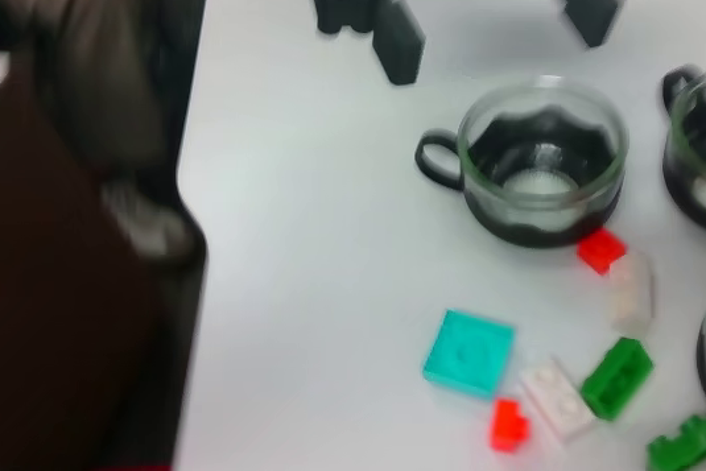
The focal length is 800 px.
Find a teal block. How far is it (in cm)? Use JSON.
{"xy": [466, 362], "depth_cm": 34.5}
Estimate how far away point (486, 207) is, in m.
0.360
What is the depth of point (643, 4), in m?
0.482
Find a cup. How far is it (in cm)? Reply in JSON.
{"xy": [540, 145], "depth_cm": 40.5}
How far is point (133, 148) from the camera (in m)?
1.172
